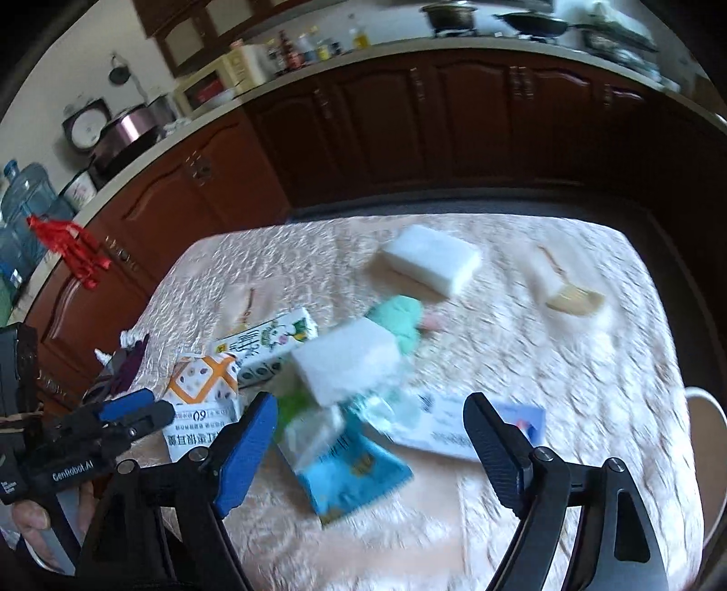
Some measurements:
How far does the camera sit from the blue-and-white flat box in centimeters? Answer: 18.7 centimeters
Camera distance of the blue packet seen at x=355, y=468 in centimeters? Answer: 17.5 centimeters
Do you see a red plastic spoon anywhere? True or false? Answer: false
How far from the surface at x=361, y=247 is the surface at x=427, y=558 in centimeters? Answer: 33.9 centimeters
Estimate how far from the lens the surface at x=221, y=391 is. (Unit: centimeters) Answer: 21.0 centimeters
